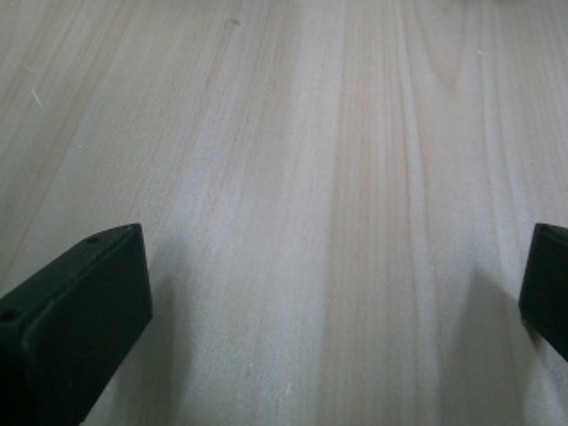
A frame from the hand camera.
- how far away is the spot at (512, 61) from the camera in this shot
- 13.8 centimetres
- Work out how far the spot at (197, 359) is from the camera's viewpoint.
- 9.2 centimetres
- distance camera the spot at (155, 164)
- 11.8 centimetres
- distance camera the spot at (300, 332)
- 9.5 centimetres
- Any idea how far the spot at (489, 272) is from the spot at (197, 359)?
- 7.8 centimetres
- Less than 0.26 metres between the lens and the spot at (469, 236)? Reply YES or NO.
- YES
